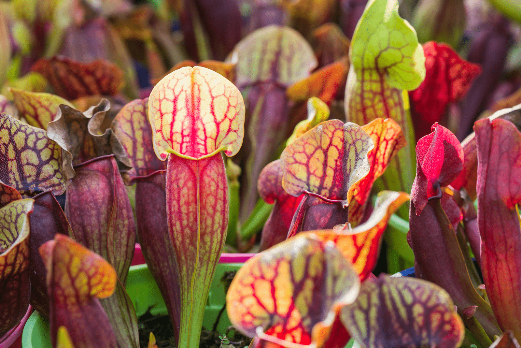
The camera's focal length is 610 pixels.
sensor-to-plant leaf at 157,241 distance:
305 mm
